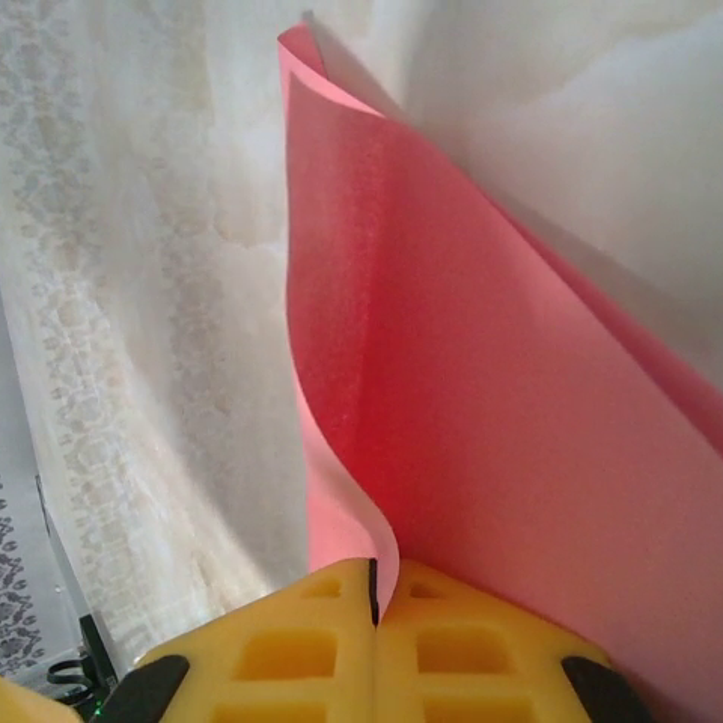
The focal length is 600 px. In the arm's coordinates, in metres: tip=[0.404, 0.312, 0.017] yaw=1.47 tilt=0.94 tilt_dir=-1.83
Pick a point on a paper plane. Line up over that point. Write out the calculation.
Paper plane: at (496, 422)
Spot straight below the gripper: (403, 579)
Offset right in the picture ~ 0.018 m
Offset up in the picture ~ 0.034 m
Picture right, in the arm's axes = (cos(yaw), sin(yaw)) = (cos(1.47), sin(1.47)) = (0.101, 0.995)
Picture up, in the arm's axes = (-sin(yaw), cos(yaw)) = (-0.995, 0.101)
Move = offset right * picture right + offset up * picture up = 0.018 * (0.101, 0.995) + 0.034 * (-0.995, 0.101) = (-0.032, 0.021) m
Target = tip + move = (0.404, 0.312) + (-0.032, 0.021) = (0.372, 0.333) m
Distance to move = sqrt((-0.032)**2 + 0.021**2) = 0.038 m
Lined up to begin with (within 0.02 m)? 0.038 >= 0.02, so no
